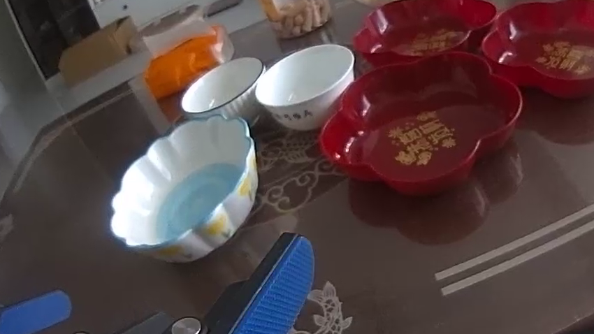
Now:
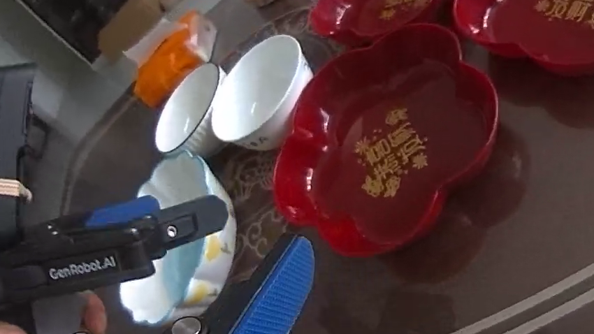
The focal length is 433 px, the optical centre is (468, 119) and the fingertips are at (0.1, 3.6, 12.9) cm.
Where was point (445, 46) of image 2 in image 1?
[477, 66]
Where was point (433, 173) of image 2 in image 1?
[461, 150]
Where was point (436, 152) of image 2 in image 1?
[463, 137]
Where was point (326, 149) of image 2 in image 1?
[362, 132]
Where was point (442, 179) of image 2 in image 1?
[469, 152]
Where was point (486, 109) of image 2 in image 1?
[506, 108]
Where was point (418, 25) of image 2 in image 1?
[455, 52]
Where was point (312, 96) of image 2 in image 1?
[358, 88]
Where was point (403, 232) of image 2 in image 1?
[434, 186]
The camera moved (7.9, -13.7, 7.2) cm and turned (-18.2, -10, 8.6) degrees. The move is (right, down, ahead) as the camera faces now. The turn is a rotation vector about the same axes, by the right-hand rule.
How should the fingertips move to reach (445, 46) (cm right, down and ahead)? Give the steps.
In image 1: (477, 66)
Lens distortion: small
Without the rotation = (477, 66) rotated by (18.2, 10, -8.6) degrees = (538, -94)
Parallax in y = -94 − 46 = -140 px
Pixels from centre = -94 − 119 = -213 px
Depth = (focal length × move down − pixels from centre × move ahead) / parallax = (433 × (-13.7) − (-213) × 7.2) / (-140) = (-5932.1 − (-1533.6)) / (-140) = -4398.5 / (-140) = 31.4 cm
Right of the camera = (x − centre x) × depth / focal length = (445 − 468) × 31.4 / 433 = -1.7 cm
Down from the camera = (y − centre y) × depth / focal length = (46 − 119) × 31.4 / 433 = -5.3 cm
Offset = (right, down, depth) − fingertips = (-1.7, -5.3, 31.4) − (0.1, 3.6, 12.9) = (-1.8, -8.9, 18.5) cm
Would the fingertips close on that exact spot? no
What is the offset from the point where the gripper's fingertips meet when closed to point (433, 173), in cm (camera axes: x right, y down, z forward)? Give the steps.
In image 1: (461, 150)
Lens distortion: small
Without the rotation = (461, 150) rotated by (18.2, 10, -8.6) degrees = (533, 5)
Parallax in y = 5 − 173 = -168 px
Pixels from centre = 5 − 119 = -114 px
Depth = (focal length × move down − pixels from centre × move ahead) / parallax = (433 × (-13.7) − (-114) × 7.2) / (-168) = (-5932.1 − (-820.8)) / (-168) = -5111.3 / (-168) = 30.4 cm
Right of the camera = (x − centre x) × depth / focal length = (433 − 468) × 30.4 / 433 = -2.5 cm
Down from the camera = (y − centre y) × depth / focal length = (173 − 119) × 30.4 / 433 = 3.8 cm
Offset = (right, down, depth) − fingertips = (-2.5, 3.8, 30.4) − (0.1, 3.6, 12.9) = (-2.6, 0.2, 17.5) cm
Would the fingertips close on that exact spot? no
